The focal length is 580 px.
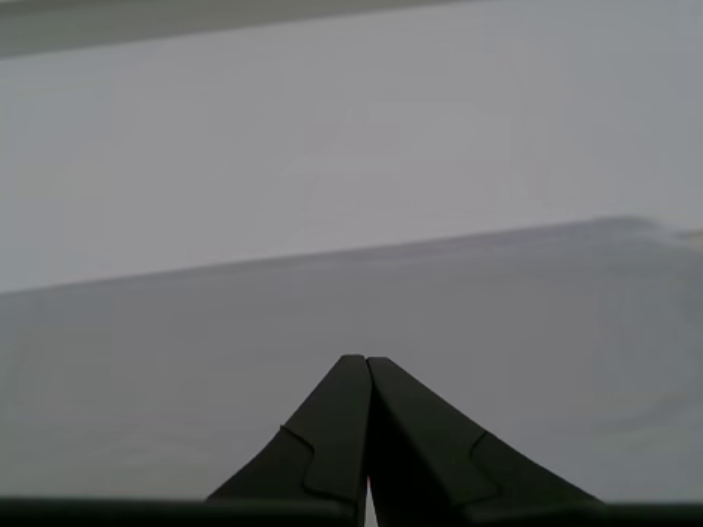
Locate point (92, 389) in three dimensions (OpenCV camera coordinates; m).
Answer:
(-0.215, 0.104, 0.468)

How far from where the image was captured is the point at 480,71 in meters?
0.481

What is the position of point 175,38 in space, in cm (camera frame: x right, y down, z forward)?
(-13.5, -17.2, 43.9)

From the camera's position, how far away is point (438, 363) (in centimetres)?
48.1

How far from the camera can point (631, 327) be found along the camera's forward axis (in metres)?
0.509

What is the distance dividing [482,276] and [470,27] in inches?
8.79

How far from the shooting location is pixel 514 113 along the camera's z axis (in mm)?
505

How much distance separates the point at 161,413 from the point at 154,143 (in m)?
0.223

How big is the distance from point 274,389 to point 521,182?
0.290m

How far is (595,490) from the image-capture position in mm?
387

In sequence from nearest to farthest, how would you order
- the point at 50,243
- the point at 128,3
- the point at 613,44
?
the point at 128,3
the point at 613,44
the point at 50,243

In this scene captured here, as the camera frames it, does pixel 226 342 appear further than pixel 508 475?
Yes

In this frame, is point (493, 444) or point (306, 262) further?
point (306, 262)

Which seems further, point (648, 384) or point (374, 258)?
point (374, 258)

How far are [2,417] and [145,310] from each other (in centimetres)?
14.9

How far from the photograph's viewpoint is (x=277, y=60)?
0.458 meters

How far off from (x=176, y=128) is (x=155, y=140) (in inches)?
0.85

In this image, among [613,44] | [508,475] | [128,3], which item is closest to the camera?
[508,475]

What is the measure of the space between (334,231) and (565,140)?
0.219m

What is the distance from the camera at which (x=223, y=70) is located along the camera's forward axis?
1.498 feet

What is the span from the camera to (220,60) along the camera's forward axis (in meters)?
0.453

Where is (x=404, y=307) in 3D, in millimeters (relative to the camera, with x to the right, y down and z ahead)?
(47, 40, 532)

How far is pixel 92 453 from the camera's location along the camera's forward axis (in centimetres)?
42.0
